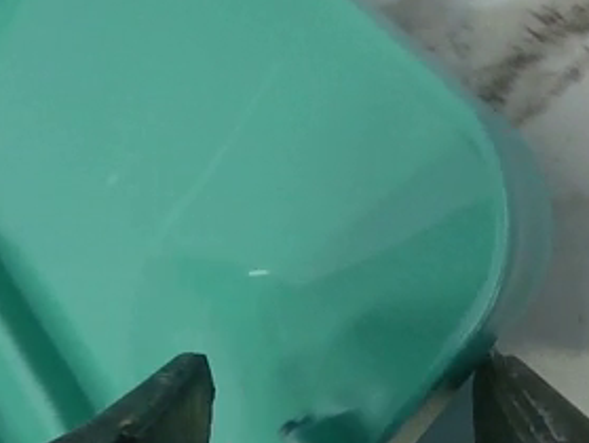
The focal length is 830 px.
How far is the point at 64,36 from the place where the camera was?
238 millimetres

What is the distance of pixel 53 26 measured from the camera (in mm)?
240

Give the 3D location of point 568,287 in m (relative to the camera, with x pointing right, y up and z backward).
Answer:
(0.074, -0.018, -0.218)

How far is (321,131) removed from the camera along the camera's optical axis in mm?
188

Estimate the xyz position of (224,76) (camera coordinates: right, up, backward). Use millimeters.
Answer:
(-16, 35, -205)

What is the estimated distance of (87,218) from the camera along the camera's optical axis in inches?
9.13

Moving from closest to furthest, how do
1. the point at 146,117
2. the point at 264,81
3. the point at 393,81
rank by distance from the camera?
the point at 393,81 → the point at 264,81 → the point at 146,117

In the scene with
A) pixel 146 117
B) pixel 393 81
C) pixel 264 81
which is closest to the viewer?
pixel 393 81

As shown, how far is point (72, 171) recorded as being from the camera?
0.772ft

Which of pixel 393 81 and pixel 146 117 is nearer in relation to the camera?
pixel 393 81

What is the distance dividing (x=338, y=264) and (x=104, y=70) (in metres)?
0.09

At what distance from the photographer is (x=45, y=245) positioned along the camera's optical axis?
0.24 metres

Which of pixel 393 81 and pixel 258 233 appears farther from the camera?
pixel 258 233

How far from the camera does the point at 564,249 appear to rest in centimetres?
21.8

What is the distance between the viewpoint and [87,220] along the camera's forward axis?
0.23 m

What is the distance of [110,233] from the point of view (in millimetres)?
227

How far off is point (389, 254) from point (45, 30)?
126 millimetres

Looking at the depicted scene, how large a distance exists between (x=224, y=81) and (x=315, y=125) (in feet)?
0.10

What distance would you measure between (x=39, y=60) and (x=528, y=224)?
0.525 ft

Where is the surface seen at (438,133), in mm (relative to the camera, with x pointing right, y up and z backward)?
(29, 18, -168)

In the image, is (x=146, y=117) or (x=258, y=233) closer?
(x=258, y=233)

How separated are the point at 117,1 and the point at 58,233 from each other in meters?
0.07
